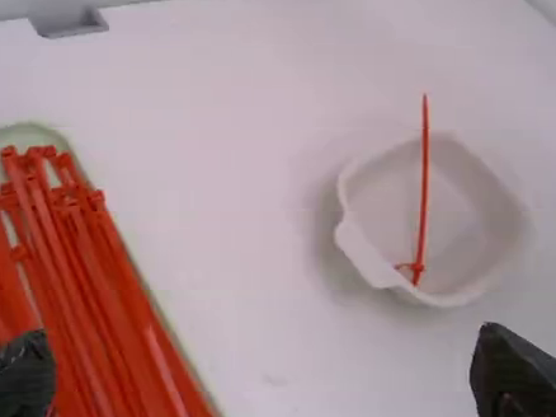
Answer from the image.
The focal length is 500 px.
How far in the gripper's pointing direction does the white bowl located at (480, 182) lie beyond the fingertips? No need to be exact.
36 cm
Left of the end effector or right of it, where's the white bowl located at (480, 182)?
right
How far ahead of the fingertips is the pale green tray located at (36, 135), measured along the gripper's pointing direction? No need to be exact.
28 cm
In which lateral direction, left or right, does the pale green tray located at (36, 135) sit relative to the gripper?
left
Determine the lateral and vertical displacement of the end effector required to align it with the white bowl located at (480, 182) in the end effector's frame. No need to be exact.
22 cm right, 15 cm down
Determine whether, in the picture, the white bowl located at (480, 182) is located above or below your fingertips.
above
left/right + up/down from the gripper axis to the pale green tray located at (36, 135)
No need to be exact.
17 cm left, 7 cm down
